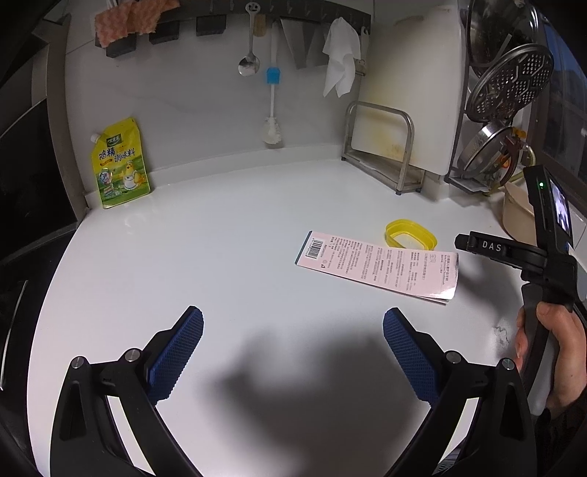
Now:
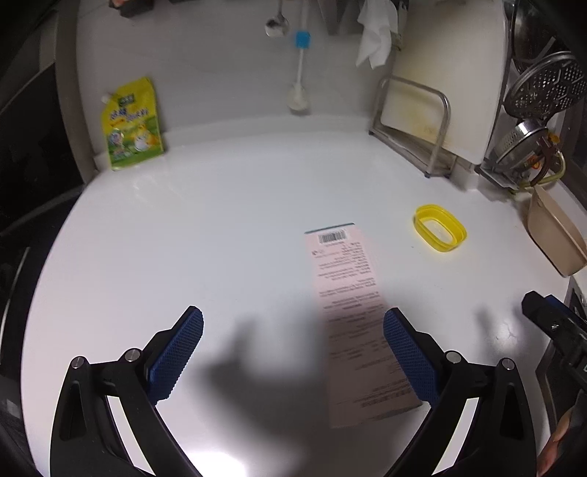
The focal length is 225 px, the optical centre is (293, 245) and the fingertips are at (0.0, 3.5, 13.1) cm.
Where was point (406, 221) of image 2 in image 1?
[379, 237]
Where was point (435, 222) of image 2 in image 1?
[406, 235]
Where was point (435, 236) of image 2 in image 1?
[406, 248]
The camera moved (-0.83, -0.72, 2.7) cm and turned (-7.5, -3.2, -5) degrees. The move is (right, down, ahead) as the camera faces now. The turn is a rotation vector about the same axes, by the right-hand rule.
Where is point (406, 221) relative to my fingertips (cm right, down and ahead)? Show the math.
Match in image 1: (379, 237)
Lens distortion: too large to triangulate
Depth by eye ≈ 26.4 cm
Right of the camera ≈ 14.6 cm
Down from the camera ≈ -3.1 cm
Offset = (right, down, depth) − fingertips = (14.6, -3.1, 26.4) − (0.0, 3.5, 13.1) = (14.6, -6.6, 13.3) cm
Is that point where the fingertips would close? no
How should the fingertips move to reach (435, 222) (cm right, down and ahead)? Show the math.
Match in image 1: (406, 235)
Lens distortion: too large to triangulate
Depth by eye ≈ 26.8 cm
Right of the camera ≈ 19.7 cm
Down from the camera ≈ -3.2 cm
Offset = (right, down, depth) − fingertips = (19.7, -3.2, 26.8) − (0.0, 3.5, 13.1) = (19.7, -6.7, 13.7) cm
Is that point where the fingertips would close? no
